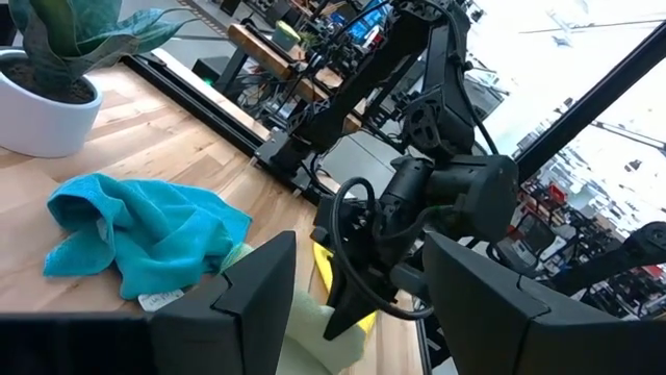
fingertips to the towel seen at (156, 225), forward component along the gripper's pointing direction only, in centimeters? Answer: 22.8cm in the pointing direction.
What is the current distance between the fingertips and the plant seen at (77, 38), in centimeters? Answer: 38.8cm in a straight line.
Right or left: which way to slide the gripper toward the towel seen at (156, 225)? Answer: Left, I think.
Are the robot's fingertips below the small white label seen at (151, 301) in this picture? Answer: No.
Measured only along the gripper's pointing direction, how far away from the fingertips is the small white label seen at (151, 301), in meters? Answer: Around 0.174m to go.
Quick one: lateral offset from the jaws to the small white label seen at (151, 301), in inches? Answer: Maybe 7.5in to the left.
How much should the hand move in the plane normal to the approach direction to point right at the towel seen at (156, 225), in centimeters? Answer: It's 20.2cm to the left and 10.2cm down in the gripper's frame.
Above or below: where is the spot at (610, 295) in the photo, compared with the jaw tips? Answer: In the photo, the spot at (610, 295) is below the jaw tips.
